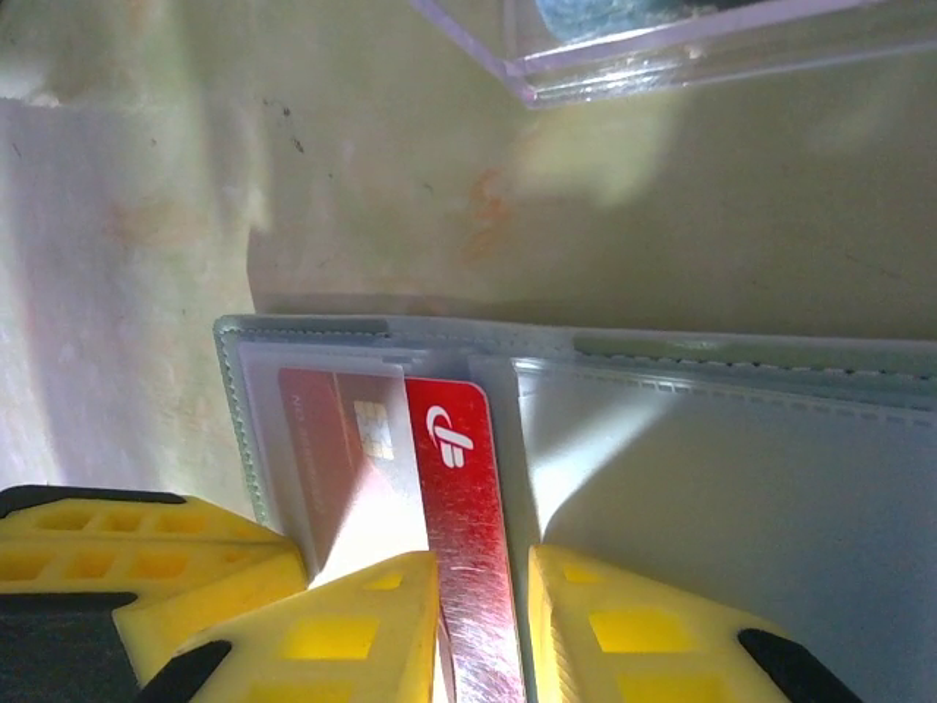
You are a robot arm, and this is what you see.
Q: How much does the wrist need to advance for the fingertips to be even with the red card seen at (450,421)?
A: 12 mm
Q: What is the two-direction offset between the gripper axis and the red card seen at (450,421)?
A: 5 mm to the left, then 22 mm up
